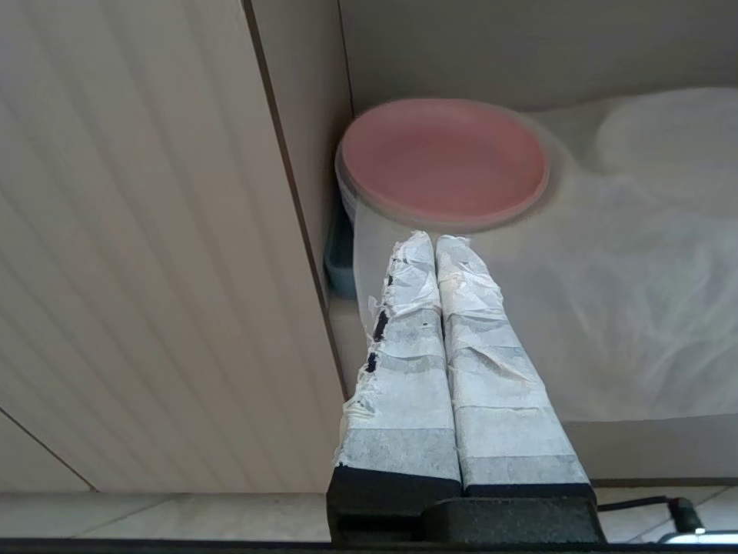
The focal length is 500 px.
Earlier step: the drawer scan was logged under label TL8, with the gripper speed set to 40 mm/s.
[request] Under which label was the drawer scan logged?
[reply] The drawer scan was logged under label TL8.
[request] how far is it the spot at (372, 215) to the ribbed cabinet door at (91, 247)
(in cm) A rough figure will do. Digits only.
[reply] 22
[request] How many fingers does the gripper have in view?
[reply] The gripper has two fingers in view.
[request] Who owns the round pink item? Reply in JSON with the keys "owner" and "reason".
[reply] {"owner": null, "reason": "The photo can't show who owns it."}
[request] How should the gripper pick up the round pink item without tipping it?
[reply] Grip it gently by the rim and keep it level while lifting it slowly.
